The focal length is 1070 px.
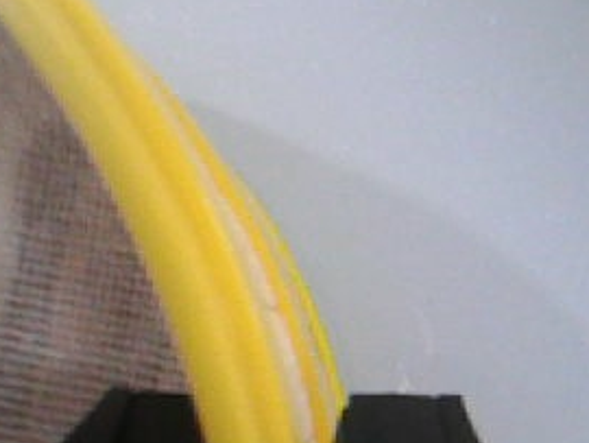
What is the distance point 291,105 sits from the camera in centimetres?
23.2

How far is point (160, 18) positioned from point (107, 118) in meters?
0.15

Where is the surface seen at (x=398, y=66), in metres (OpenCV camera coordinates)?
(0.022, -0.033, 0.231)

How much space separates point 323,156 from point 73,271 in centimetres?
9.5

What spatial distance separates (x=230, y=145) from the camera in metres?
0.23

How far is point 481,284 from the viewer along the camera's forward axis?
225 mm

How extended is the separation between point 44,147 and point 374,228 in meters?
0.10

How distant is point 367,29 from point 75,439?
15.2cm

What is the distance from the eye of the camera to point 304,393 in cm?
10.0

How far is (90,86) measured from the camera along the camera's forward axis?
0.10m

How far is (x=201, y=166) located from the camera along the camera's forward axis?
0.10 m

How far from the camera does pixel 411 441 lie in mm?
102

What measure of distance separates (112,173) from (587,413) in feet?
0.51

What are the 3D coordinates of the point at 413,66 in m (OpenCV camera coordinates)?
(0.026, -0.033, 0.231)

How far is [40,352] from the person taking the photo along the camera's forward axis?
0.14 meters

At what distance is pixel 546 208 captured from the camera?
0.23 m

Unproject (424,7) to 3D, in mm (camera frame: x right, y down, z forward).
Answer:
(28, -46, 232)
